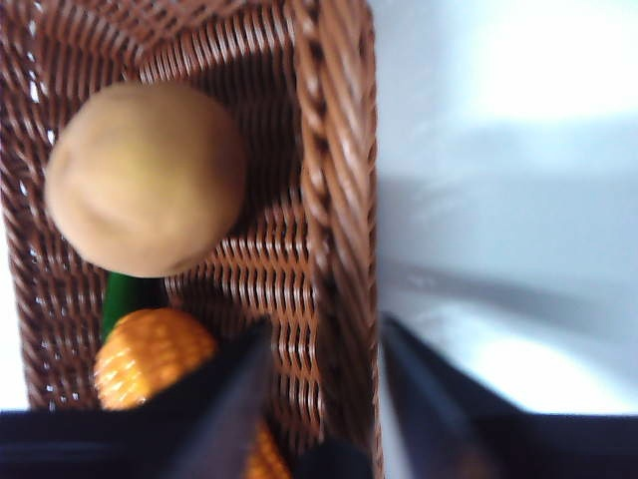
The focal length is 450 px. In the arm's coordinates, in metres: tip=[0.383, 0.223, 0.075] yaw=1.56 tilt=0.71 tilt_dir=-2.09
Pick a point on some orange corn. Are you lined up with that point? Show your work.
Orange corn: pixel (154, 346)
Where the gripper would land if it went straight down: (367, 312)
Gap right in the picture ≈ -0.077 m
Gap up in the picture ≈ -0.020 m
Picture right, in the arm's axes = (cos(yaw), sin(yaw)) = (cos(1.56), sin(1.56)) = (0.011, 1.000)
Picture up, in the arm's axes = (-sin(yaw), cos(yaw)) = (-1.000, 0.011)
Move = gap right × picture right + gap up × picture up = -0.077 × (0.011, 1.000) + (-0.020) × (-1.000, 0.011) = (0.019, -0.077) m
Target = tip + move = (0.383, 0.223) + (0.019, -0.077) = (0.402, 0.146) m
Distance to move = √(0.019² + (-0.077)²) = 0.079 m
Lined up (within 0.02 m)? 0.079 ≥ 0.02, so no
